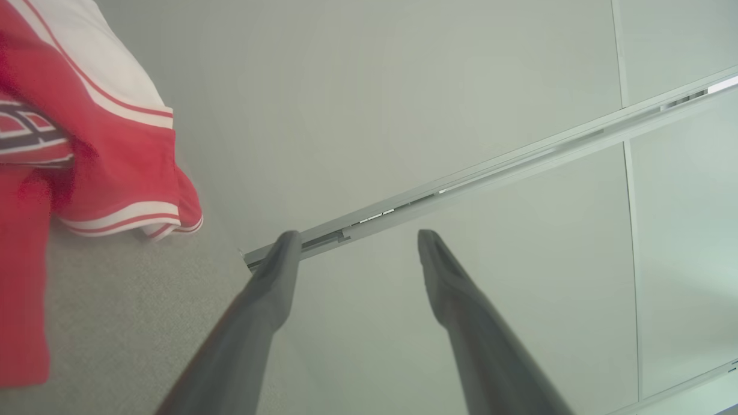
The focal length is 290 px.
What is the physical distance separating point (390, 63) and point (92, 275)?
2.052ft

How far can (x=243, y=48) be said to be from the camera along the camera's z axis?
0.615 meters

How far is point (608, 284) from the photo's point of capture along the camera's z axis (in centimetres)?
82.1

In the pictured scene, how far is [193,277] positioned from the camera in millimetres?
258

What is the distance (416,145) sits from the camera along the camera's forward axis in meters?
0.689

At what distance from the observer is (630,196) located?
75.9cm

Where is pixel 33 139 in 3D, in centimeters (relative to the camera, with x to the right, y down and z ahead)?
(-18.3, -3.8, 14.9)

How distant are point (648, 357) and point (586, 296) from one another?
356 mm

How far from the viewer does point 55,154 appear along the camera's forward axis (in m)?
0.163

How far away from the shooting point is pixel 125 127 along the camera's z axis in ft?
0.716

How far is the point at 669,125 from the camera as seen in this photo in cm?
71.9

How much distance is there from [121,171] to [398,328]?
0.759m

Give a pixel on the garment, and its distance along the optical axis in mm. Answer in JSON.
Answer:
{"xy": [68, 139], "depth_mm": 170}

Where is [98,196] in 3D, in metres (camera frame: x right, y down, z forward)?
(-0.178, -0.008, 0.185)

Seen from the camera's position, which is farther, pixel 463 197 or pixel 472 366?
pixel 463 197

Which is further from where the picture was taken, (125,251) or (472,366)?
(125,251)

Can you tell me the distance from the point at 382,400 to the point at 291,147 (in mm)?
784

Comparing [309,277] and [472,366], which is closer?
[472,366]
